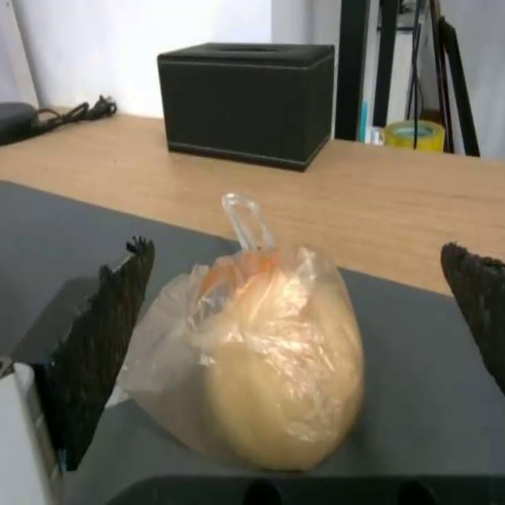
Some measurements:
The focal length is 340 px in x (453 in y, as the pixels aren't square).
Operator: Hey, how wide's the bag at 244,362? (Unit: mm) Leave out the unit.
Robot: 105
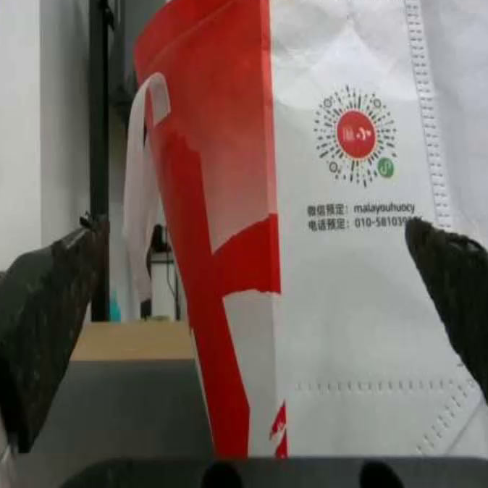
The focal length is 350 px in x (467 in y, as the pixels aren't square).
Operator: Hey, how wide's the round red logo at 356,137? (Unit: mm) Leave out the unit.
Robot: 22
